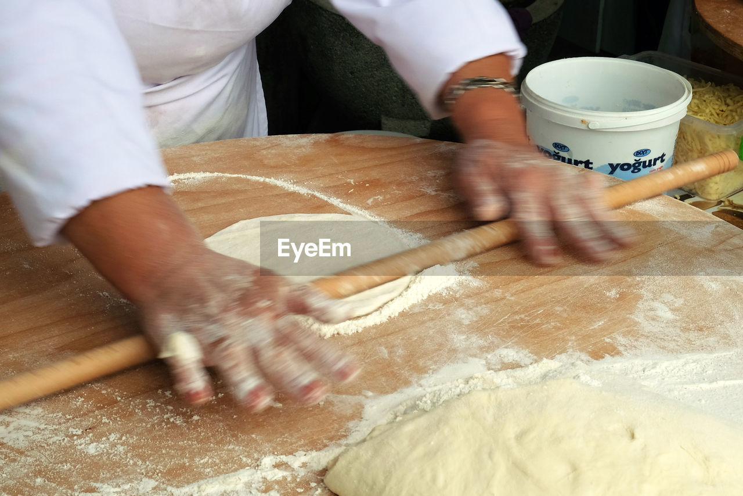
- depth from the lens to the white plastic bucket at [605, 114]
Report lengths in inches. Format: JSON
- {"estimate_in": 45.0}
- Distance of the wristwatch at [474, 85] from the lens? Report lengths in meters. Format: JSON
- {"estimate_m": 1.045}
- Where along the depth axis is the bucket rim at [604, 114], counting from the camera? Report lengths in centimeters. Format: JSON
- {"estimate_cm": 114.2}
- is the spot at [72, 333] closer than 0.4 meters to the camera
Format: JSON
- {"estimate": false}
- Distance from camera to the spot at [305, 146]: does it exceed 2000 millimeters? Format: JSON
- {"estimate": false}
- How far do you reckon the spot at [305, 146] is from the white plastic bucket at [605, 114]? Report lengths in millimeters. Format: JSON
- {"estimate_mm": 341}
